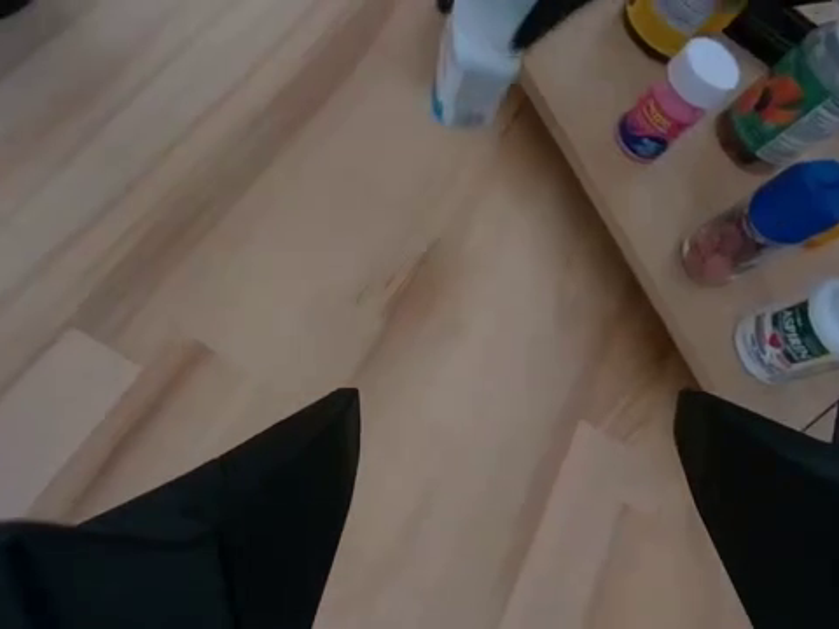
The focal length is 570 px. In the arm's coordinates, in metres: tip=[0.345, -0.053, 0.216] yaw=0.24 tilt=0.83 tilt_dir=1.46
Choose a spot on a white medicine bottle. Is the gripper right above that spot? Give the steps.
White medicine bottle: pixel (474, 74)
Going straight down, the gripper lands at: (345, 514)
Error right in the image ≈ 0.031 m
Error up in the image ≈ 0.210 m
Image right, in the arm's axes = (cos(yaw), sin(yaw)) = (cos(0.24), sin(0.24)) = (0.971, 0.238)
Image up, in the arm's axes = (-sin(yaw), cos(yaw)) = (-0.238, 0.971)
Move = error right · image right + error up · image up = 0.031 · (0.971, 0.238) + 0.210 · (-0.238, 0.971) = (-0.020, 0.211) m
Target = tip + move = (0.345, -0.053) + (-0.020, 0.211) = (0.325, 0.158) m
Distance to move = √((-0.020)² + 0.211²) = 0.212 m
Lined up (within 0.02 m)? 0.212 ≥ 0.02, so no
